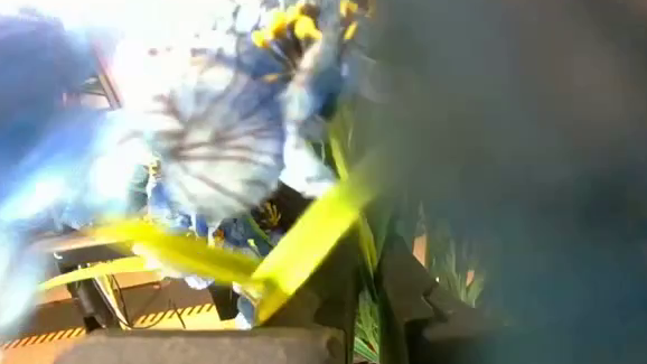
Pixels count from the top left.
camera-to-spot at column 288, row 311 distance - 6.3cm
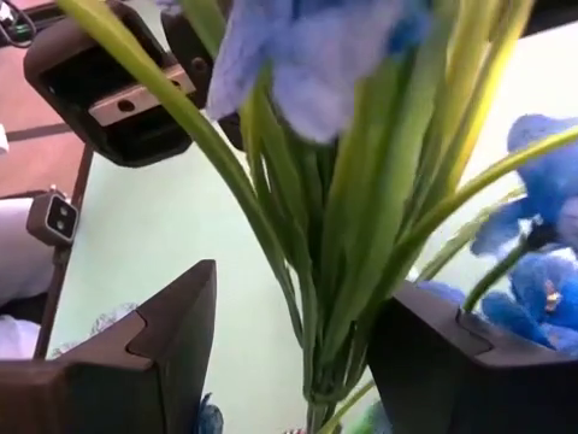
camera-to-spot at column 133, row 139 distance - 15.7cm
